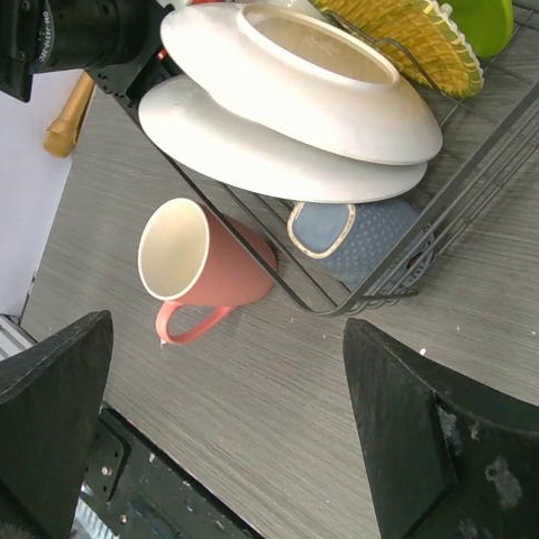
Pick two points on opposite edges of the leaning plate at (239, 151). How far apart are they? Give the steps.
Actual size ~ 15.6 cm
Opposite edges: (140, 106), (394, 197)
Apparent size = sqrt((394 - 140)**2 + (197 - 106)**2) = 270 px
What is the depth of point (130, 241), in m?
0.594
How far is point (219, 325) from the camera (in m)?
0.474
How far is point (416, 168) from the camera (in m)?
0.290
